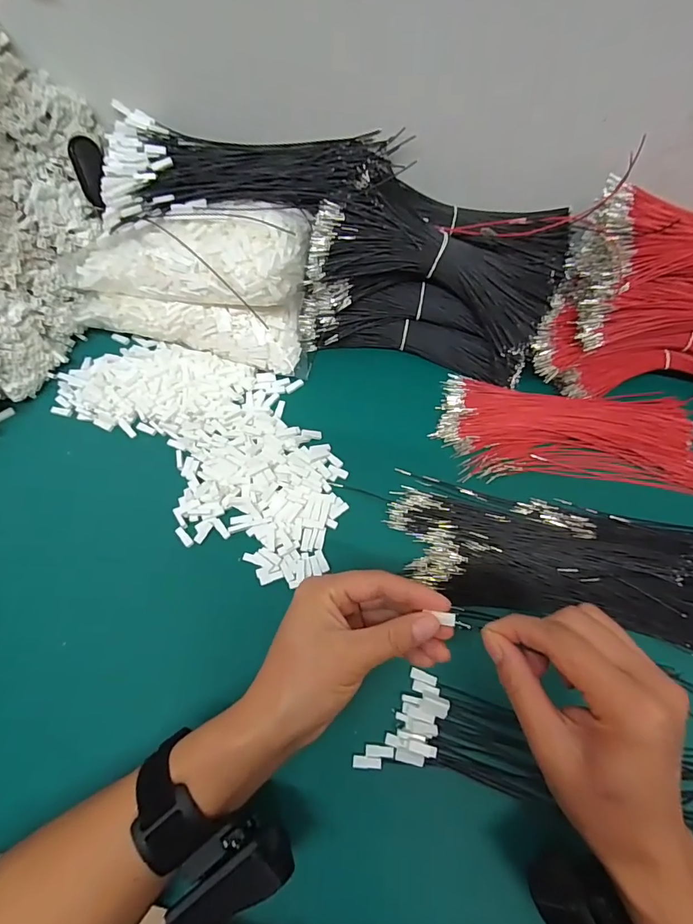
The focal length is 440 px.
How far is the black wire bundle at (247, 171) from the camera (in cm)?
42.3
